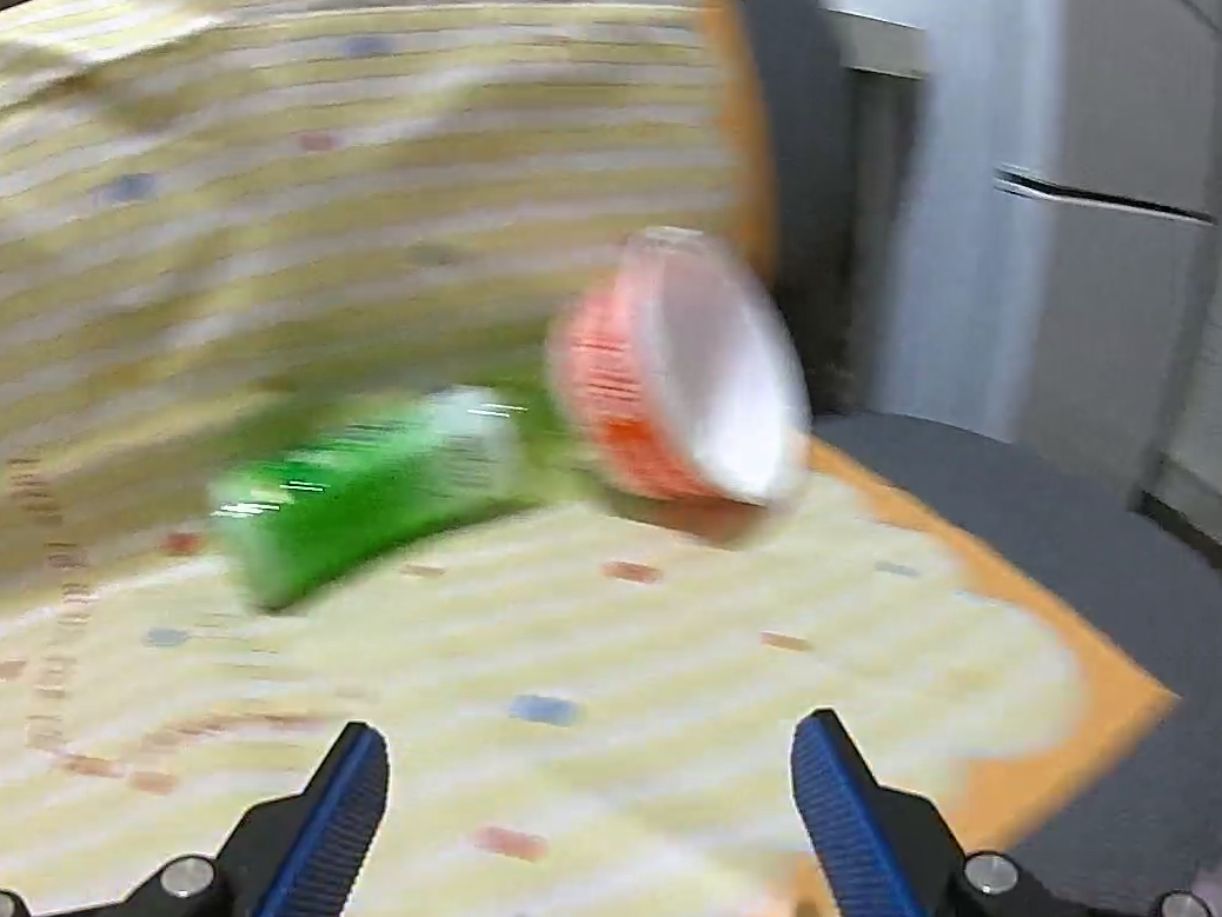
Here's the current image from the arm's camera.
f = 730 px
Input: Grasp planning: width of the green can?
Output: 2.6 inches
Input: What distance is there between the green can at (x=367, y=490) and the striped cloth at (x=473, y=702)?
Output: 4.9 inches
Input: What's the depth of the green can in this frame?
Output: 13.0 inches
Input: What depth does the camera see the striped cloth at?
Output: 10.3 inches
